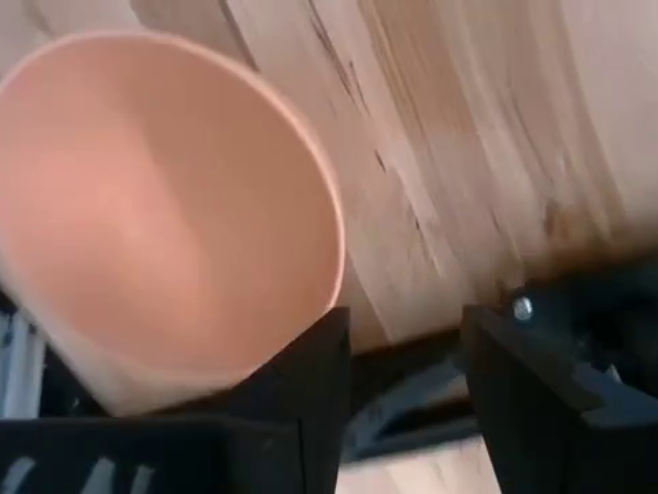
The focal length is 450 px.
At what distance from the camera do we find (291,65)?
8.72 inches

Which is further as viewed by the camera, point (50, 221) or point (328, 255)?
point (50, 221)

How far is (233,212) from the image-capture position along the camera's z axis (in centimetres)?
23.7

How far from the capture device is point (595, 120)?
20.3 centimetres

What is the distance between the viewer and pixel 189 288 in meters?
0.234

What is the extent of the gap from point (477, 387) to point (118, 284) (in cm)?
19.1

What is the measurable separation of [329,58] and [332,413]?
0.183 m

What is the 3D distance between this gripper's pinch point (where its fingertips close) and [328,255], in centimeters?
8.0

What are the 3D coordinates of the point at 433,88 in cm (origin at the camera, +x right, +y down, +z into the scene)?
(5.1, -7.6, 21.2)

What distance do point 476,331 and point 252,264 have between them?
0.152m

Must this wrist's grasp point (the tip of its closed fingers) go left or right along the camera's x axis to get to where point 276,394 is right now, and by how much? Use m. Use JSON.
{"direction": "left", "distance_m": 0.028}

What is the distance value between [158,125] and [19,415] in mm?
220

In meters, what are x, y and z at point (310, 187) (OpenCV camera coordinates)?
(-0.007, -0.025, 0.188)

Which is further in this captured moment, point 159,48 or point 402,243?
point 402,243

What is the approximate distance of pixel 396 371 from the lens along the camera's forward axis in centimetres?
25.7

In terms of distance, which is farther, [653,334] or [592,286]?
[592,286]

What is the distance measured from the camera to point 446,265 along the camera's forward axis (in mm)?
250

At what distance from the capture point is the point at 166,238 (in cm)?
24.5

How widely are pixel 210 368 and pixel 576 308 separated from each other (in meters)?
0.183

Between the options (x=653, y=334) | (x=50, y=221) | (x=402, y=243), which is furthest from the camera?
(x=402, y=243)

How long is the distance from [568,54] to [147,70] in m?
0.182

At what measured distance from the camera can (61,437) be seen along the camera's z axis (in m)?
0.037

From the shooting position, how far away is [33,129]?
0.618ft

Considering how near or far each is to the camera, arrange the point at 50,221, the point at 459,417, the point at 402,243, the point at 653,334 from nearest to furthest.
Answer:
the point at 653,334 < the point at 50,221 < the point at 402,243 < the point at 459,417

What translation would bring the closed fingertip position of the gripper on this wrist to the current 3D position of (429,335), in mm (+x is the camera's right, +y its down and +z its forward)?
(42, 36, 165)

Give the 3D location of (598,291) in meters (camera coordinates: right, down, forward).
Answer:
(0.136, 0.022, 0.213)

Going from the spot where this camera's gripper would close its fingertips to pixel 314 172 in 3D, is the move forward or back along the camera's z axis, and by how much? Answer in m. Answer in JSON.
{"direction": "forward", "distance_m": 0.068}
